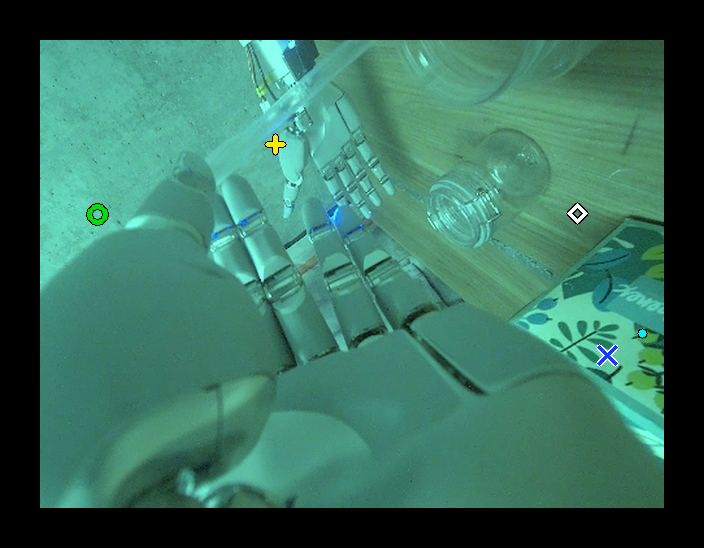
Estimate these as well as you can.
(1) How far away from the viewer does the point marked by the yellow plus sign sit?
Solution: 84.6 centimetres
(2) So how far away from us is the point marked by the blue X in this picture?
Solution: 20.8 centimetres
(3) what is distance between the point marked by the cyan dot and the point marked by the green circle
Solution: 99.0 centimetres
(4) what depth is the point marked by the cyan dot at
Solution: 20.7 centimetres
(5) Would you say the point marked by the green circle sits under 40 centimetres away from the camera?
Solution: no
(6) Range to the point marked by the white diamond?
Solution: 30.7 centimetres
